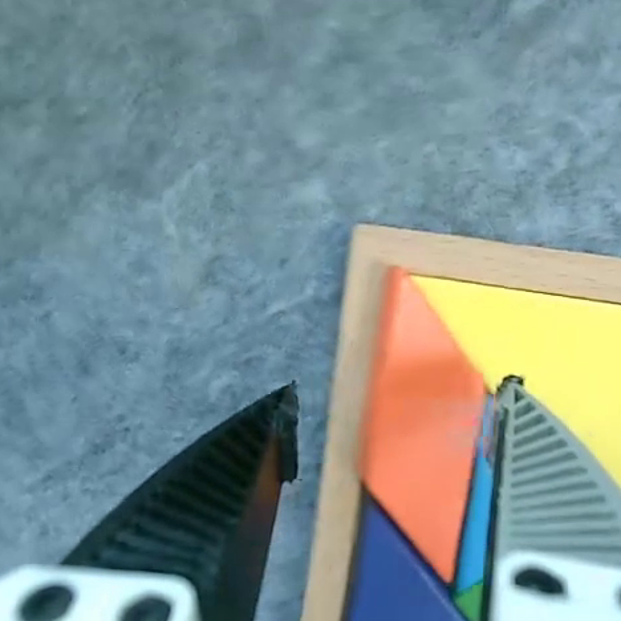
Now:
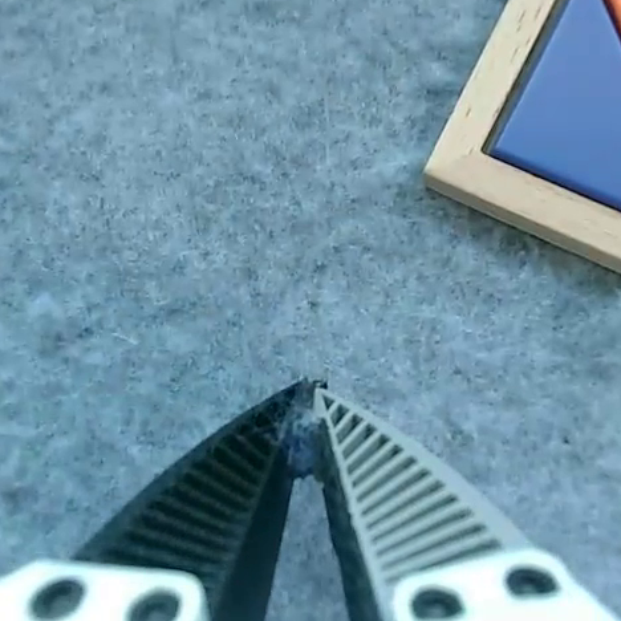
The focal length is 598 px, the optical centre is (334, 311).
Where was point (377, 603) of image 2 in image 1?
on the gripper
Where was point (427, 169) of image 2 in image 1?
out of view
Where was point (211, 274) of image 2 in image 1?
out of view
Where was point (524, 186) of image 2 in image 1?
out of view
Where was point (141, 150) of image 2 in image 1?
out of view
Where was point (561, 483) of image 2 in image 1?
out of view
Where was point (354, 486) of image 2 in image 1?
on the gripper
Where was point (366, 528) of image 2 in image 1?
on the gripper
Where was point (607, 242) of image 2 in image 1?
out of view
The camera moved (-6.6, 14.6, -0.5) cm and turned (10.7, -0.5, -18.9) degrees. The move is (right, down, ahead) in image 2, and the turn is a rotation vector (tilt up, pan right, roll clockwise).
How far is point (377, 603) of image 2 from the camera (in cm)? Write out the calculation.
Same point in image 1: it moves with the camera, so can't triangulate
Depth ≈ 7.4 cm
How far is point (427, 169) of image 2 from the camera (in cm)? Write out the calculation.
Same point in image 1: out of view, so can't triangulate
Depth ≈ 13.4 cm
